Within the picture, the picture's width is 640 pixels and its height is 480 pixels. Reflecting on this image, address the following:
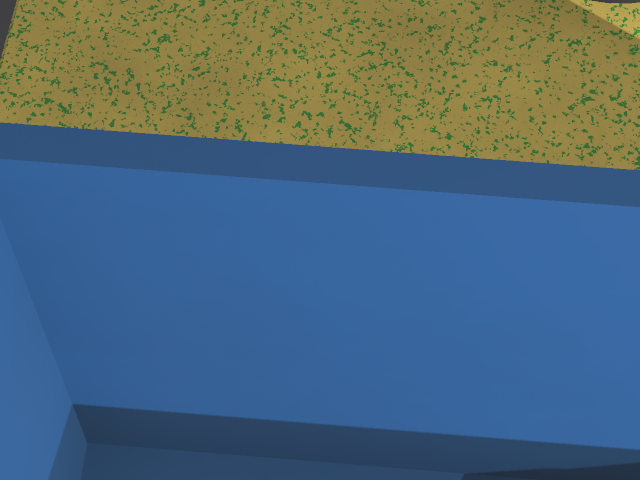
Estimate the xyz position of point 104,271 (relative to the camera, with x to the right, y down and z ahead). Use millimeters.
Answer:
(-67, 10, 426)

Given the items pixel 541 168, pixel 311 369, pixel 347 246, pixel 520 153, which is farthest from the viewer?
pixel 520 153

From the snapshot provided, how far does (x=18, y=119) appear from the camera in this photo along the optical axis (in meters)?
0.642

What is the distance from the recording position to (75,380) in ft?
1.656

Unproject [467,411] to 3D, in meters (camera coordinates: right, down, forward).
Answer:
(0.054, 0.062, 0.500)

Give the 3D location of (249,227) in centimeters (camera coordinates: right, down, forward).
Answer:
(-2.0, -0.4, 39.4)

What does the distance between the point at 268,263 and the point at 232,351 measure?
0.068 meters

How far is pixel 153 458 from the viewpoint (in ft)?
1.834

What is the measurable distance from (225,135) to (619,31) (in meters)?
0.200

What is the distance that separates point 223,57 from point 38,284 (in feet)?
0.817

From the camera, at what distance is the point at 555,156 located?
0.635m

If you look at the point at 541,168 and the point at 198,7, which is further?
the point at 198,7

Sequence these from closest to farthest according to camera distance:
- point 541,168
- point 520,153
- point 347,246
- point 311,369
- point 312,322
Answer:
point 541,168
point 347,246
point 312,322
point 311,369
point 520,153

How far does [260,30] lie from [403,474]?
0.770 feet

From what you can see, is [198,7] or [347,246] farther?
[198,7]

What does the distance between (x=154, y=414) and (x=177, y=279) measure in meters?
0.117

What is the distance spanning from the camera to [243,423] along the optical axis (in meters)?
0.529

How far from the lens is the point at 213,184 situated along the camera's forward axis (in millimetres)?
374

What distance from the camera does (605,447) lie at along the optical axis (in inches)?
20.46

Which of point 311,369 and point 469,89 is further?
point 469,89

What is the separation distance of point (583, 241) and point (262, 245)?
92 mm

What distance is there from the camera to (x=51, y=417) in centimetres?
49.1

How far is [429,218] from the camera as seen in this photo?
381 millimetres
